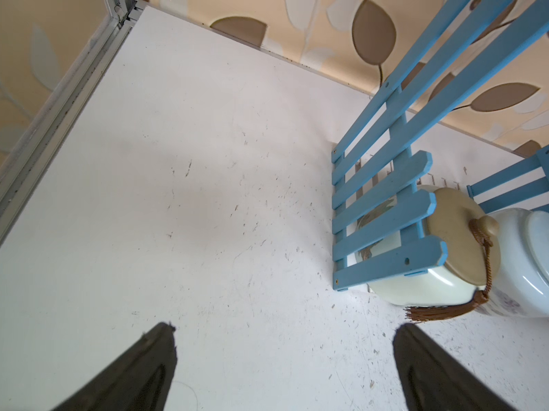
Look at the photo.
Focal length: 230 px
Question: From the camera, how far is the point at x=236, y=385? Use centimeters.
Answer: 23.3 cm

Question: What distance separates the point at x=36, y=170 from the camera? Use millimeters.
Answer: 283 mm

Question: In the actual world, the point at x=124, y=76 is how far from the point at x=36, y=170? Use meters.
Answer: 0.152 m

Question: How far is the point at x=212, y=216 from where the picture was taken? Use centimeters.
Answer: 28.7 cm

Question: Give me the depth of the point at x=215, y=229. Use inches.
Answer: 11.1 in

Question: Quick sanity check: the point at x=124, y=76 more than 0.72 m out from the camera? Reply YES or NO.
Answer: NO

